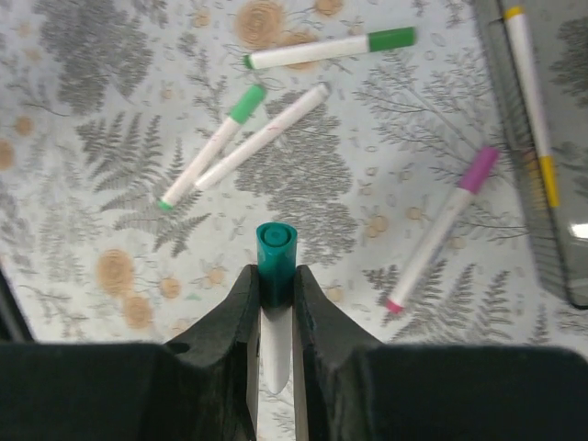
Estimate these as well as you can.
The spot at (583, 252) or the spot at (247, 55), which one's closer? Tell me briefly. The spot at (583, 252), I think.
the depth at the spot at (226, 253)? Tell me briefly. About 31 centimetres from the camera.
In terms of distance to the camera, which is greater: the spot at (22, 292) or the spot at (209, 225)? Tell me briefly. The more distant is the spot at (22, 292).
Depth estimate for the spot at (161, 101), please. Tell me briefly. Its depth is about 33 centimetres.
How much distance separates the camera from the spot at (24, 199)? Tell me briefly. 37 centimetres.
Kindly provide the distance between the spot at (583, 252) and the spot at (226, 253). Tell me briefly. Around 24 centimetres, point to point.
